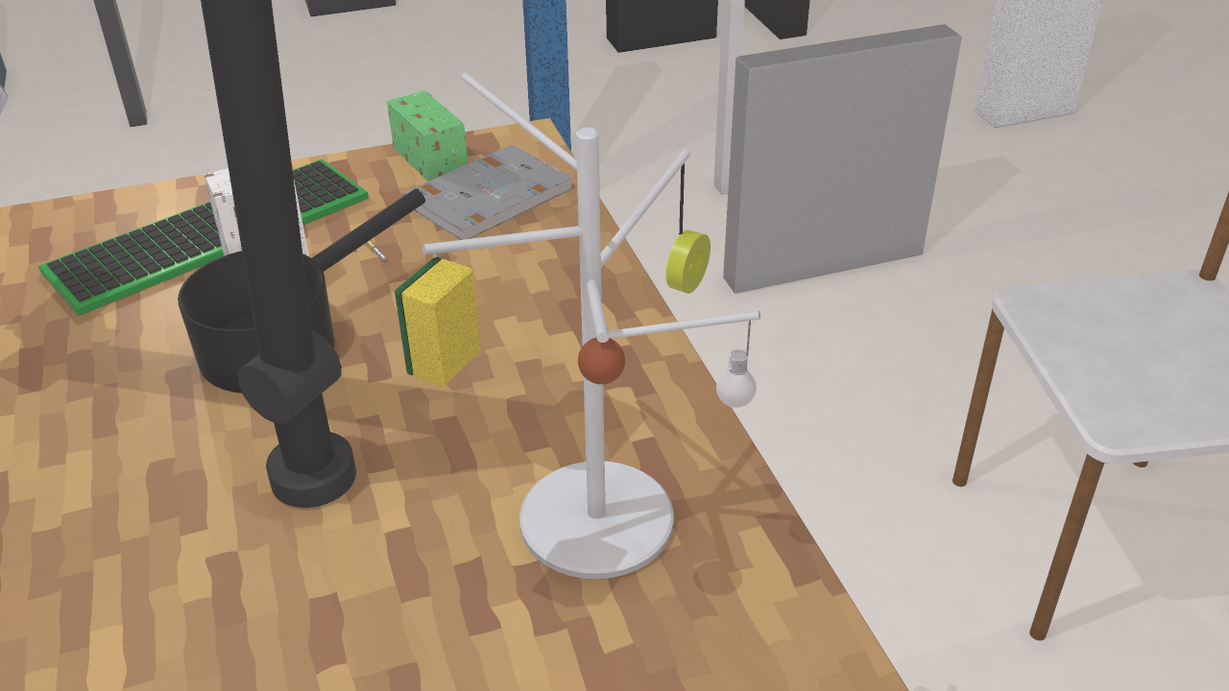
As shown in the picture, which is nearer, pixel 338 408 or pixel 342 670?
pixel 342 670

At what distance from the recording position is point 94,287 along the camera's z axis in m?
1.563

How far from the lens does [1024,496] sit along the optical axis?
7.742ft

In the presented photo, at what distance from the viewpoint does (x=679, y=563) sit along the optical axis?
47.47 inches

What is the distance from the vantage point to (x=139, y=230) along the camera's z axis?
1.669 m

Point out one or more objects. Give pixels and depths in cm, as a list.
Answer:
- book [490,191]: 174.0 cm
- sponge [438,321]: 94.1 cm

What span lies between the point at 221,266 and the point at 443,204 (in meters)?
0.350

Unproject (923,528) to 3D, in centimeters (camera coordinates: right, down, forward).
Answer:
(59.0, 35.0, 229.6)

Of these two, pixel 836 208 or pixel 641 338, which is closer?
pixel 641 338

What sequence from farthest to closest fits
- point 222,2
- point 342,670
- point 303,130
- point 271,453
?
1. point 303,130
2. point 271,453
3. point 342,670
4. point 222,2

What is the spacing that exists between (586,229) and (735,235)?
1824 millimetres

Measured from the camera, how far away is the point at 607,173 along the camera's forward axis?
11.027ft

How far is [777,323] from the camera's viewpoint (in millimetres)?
2807

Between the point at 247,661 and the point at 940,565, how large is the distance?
57.44 inches

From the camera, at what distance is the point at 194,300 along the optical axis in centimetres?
145.5

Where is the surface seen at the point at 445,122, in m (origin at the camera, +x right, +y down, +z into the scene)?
(-0.249, -0.330, 1.776)

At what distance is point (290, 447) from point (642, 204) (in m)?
0.450

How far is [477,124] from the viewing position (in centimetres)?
359.5
